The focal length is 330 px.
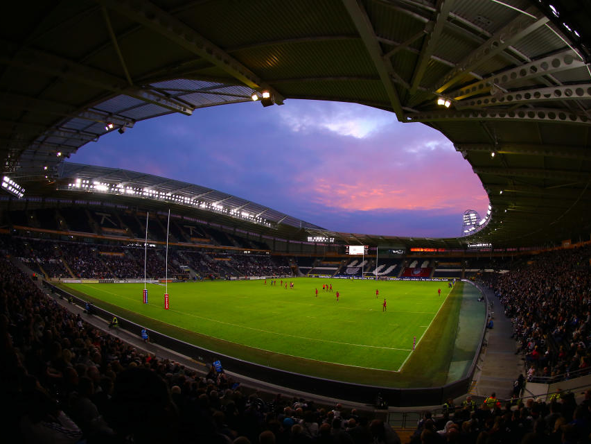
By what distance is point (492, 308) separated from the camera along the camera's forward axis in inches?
1302

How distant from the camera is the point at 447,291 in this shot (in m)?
54.3

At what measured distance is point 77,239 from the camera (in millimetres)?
63287

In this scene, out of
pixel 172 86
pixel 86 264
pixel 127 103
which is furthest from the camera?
pixel 86 264

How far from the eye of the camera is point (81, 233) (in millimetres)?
64286

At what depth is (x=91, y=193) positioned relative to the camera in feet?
199

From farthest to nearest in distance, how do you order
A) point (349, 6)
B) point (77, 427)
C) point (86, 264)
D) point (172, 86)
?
point (86, 264) > point (172, 86) > point (349, 6) > point (77, 427)

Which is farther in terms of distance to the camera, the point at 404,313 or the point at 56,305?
the point at 404,313

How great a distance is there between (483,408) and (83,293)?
40.7 metres

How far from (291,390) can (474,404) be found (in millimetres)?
6884

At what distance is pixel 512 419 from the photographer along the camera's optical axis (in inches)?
278

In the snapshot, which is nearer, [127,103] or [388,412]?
[388,412]

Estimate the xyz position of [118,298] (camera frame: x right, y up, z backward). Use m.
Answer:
(-19.01, -8.25, -36.07)

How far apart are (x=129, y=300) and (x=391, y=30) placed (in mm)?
35730

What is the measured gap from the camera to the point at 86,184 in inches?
1962

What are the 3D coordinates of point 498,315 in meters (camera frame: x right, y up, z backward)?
(18.24, -8.38, -29.64)

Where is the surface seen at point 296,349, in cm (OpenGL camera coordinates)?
(4, -753, -1969)

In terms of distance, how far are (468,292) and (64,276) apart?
202 ft

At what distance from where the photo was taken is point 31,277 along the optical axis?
135 feet

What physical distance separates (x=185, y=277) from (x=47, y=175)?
37.1m

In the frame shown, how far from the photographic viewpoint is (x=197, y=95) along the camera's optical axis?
14.5 meters

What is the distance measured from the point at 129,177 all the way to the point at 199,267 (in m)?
27.3

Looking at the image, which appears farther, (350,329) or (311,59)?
(350,329)
